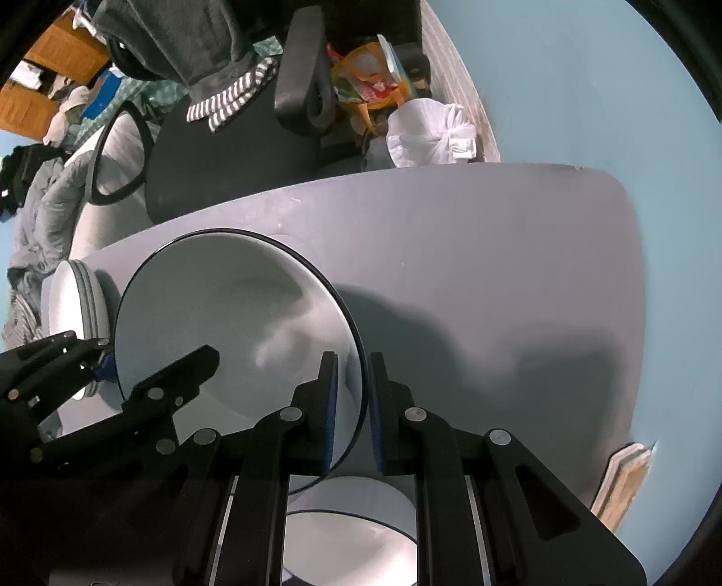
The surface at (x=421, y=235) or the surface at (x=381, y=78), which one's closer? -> surface at (x=421, y=235)
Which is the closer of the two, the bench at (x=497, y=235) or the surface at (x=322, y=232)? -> bench at (x=497, y=235)
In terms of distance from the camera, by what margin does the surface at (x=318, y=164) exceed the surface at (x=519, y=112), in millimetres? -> 160
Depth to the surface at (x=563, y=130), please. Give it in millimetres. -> 195
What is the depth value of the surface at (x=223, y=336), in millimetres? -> 147
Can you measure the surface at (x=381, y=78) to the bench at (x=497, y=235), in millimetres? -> 614
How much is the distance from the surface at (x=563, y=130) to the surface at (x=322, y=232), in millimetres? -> 286
